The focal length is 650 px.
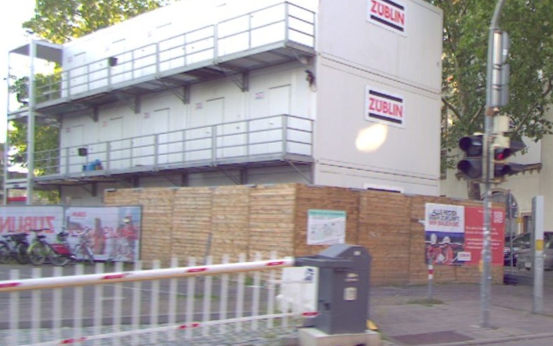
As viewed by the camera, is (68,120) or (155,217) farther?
(68,120)

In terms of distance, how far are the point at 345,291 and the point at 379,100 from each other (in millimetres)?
11766

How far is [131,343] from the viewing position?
8807 millimetres

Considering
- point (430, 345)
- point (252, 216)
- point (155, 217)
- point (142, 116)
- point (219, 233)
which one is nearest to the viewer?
point (430, 345)

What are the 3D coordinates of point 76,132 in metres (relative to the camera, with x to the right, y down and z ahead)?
(-7.91, -1.52, 27.95)

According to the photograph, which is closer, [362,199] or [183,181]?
[362,199]

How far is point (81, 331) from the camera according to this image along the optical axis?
9.57 m

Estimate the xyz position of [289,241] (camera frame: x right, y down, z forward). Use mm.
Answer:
(335, 1589, 15911)

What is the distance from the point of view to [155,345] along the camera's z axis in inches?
344

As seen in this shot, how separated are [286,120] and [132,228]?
6711 mm

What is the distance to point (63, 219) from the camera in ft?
78.0

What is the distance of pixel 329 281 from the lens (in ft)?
29.5

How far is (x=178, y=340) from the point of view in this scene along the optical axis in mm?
8819

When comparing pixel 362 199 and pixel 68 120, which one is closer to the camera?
pixel 362 199

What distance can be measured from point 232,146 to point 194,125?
216 cm

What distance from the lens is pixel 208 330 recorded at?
9810mm

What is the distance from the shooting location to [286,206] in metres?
16.1

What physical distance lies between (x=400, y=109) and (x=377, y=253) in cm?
528

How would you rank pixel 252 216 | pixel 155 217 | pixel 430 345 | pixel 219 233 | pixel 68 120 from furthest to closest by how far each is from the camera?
pixel 68 120 → pixel 155 217 → pixel 219 233 → pixel 252 216 → pixel 430 345

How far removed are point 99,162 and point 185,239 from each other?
7987 mm

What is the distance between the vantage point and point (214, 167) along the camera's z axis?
21.1 m

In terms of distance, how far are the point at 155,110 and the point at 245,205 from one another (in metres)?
7.64

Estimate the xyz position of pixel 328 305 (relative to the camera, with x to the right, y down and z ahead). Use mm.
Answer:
(722, 1771, 9011)
